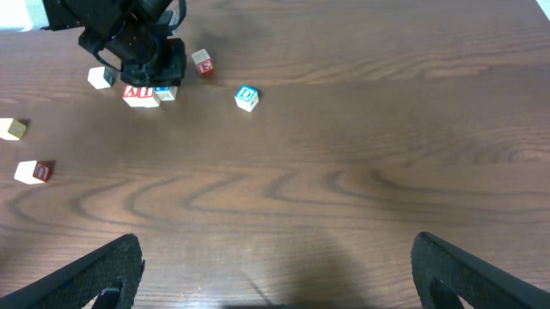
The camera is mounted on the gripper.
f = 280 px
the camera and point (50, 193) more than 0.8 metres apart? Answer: No
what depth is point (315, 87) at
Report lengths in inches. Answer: 20.6 inches.
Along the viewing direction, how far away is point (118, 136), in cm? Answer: Its depth is about 51.4 centimetres.
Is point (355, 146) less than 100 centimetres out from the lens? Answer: Yes
